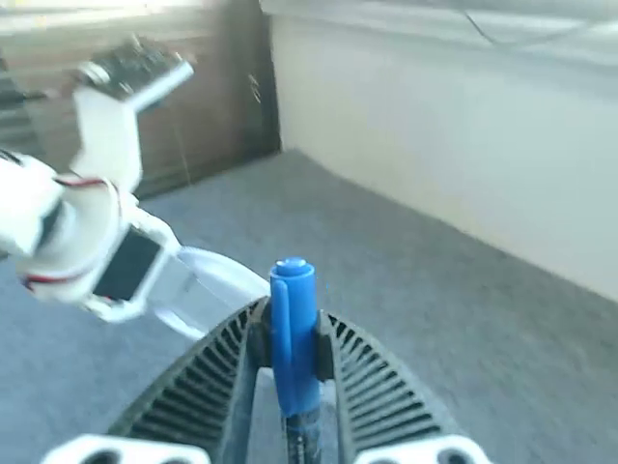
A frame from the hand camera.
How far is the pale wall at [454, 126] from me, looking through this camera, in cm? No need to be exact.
53
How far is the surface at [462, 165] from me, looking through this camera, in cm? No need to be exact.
55
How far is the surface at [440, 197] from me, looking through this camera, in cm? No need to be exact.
60
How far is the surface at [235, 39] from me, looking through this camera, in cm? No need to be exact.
70
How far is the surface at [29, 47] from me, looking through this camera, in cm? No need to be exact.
57
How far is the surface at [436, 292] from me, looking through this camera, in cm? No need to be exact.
50
